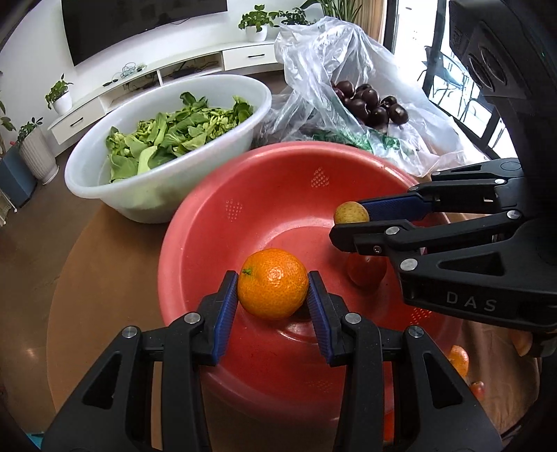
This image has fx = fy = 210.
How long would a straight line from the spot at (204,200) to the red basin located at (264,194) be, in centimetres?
about 5.2 cm

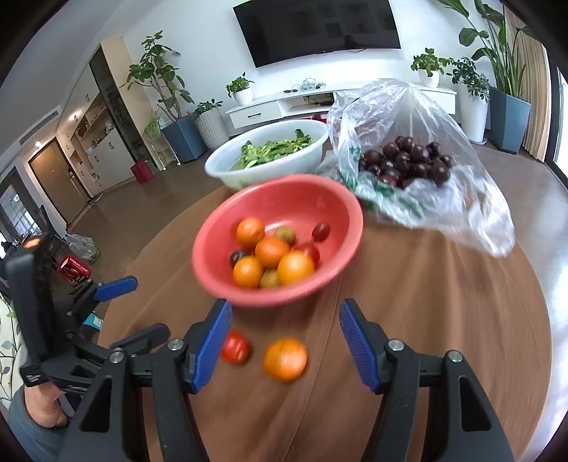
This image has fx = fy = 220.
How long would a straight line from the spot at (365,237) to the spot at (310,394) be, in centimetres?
about 19.1 cm

